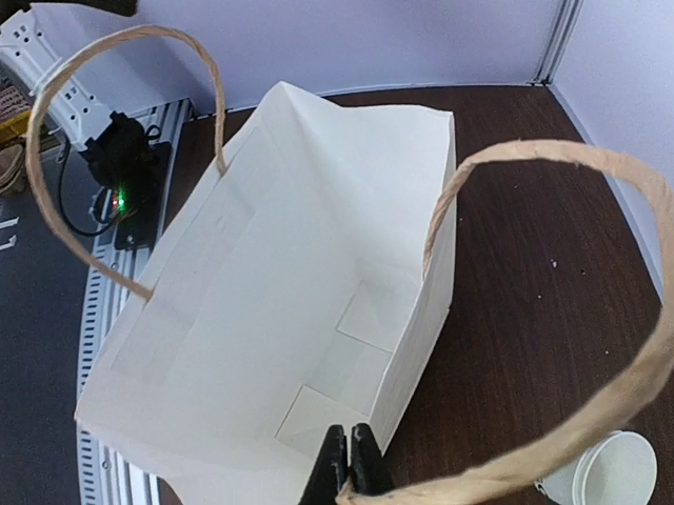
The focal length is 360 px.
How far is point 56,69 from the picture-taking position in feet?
0.92

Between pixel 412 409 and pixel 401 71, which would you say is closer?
pixel 412 409

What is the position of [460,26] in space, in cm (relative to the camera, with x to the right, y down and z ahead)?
(20.4, -38.4, 51.0)

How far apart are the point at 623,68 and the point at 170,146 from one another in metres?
0.76

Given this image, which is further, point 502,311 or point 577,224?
point 577,224

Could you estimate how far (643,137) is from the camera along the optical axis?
15.59 inches

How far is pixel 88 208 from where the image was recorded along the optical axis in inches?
19.48

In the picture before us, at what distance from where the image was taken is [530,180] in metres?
0.48

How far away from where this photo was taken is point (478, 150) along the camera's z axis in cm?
50.5

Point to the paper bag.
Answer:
[254, 305]

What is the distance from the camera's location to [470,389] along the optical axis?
1.171ft

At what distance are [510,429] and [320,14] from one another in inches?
24.28

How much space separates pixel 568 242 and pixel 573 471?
0.31 meters

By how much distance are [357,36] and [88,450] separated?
28.45 inches

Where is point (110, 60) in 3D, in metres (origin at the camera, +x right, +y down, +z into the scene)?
(-0.416, -0.340, 0.485)

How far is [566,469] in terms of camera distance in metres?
0.23

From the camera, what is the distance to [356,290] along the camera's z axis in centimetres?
40.6

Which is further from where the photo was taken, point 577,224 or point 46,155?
point 46,155
